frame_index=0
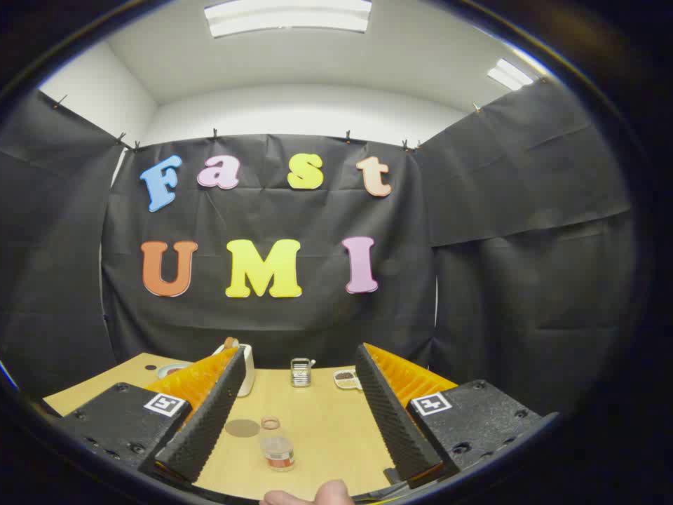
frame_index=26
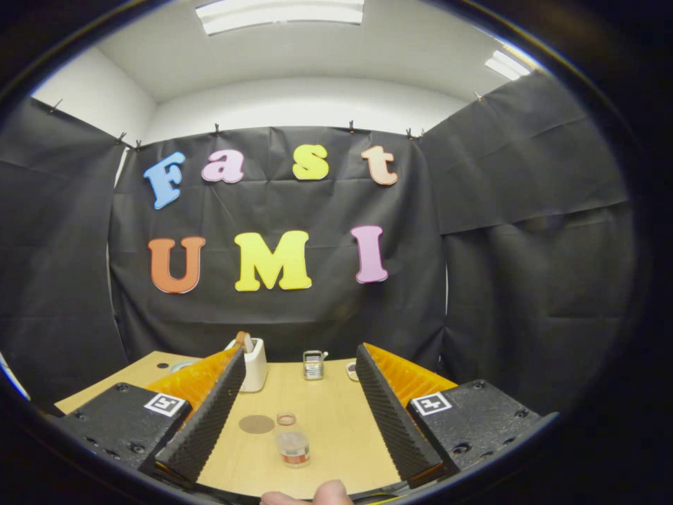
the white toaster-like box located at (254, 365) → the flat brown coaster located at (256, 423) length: 8.5 inches
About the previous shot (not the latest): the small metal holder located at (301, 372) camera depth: 27.2 inches
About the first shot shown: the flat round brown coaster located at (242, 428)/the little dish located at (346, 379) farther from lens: the little dish
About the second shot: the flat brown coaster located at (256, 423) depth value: 15.9 inches
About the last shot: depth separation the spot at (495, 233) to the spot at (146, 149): 6.1 inches
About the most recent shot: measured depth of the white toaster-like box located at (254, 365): 22.6 inches
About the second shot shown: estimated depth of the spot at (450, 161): 41.3 inches
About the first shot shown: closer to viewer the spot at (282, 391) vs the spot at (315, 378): the spot at (282, 391)
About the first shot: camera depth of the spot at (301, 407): 21.1 inches
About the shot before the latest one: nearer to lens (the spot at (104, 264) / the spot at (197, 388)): the spot at (197, 388)
